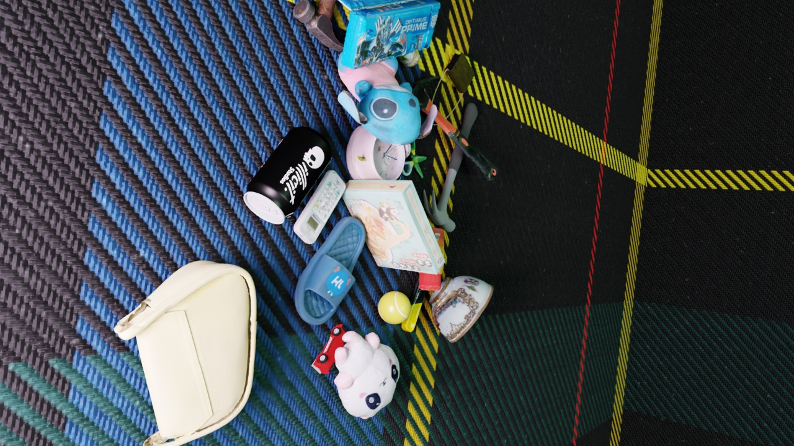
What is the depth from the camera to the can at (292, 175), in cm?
88.1
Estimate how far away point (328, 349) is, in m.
1.016
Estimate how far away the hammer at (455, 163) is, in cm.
130.7
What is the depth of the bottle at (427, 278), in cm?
122.2
